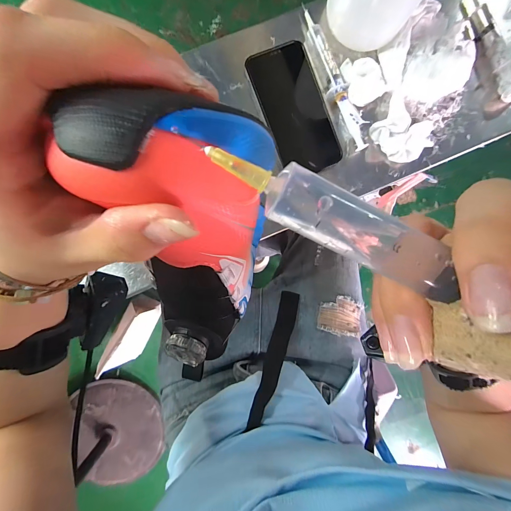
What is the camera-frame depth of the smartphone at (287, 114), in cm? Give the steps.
Edge pixels: (270, 48), (318, 172)
True size across the line of sight: about 15.4 cm
Size in the image = sqrt((318 - 270)^2 + (172 - 48)^2) = 133 px
Focal length: about 280 px
Distance = focal length * true size / size in the image = 280 * 15.4 / 133 = 32.4 cm
